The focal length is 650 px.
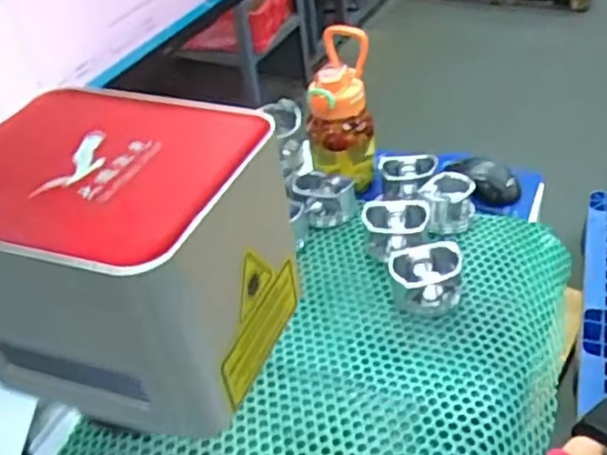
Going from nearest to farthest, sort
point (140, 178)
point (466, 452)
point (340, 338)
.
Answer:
point (140, 178) < point (466, 452) < point (340, 338)

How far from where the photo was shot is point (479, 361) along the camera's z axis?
0.618 m

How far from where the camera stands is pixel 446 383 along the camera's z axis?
23.58 inches

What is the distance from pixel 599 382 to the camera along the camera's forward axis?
49.87 inches

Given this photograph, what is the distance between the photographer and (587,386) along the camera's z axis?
1.271m

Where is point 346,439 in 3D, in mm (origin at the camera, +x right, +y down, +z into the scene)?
(38, 184, 566)

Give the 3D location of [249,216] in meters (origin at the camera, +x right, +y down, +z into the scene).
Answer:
(-0.025, -0.005, 0.320)

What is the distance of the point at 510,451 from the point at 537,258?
0.846 ft

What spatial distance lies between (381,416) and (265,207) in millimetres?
329

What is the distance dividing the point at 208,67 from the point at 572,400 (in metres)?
1.758

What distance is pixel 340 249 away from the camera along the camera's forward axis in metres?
0.772

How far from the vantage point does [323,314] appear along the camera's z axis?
2.284ft

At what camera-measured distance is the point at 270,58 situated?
289.0cm

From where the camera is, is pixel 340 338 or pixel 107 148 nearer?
pixel 107 148

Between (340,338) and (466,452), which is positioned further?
(340,338)

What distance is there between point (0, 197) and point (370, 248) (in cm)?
53.0

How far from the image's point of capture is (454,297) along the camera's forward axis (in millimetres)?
675

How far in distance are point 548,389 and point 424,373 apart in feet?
0.409

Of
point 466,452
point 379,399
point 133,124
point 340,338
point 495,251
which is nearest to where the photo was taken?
point 133,124

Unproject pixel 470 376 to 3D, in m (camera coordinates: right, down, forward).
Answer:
(0.159, 0.141, 0.604)

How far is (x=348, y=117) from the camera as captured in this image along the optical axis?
2.740 feet

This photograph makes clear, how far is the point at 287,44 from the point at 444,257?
92.02 inches

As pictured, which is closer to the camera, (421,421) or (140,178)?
(140,178)
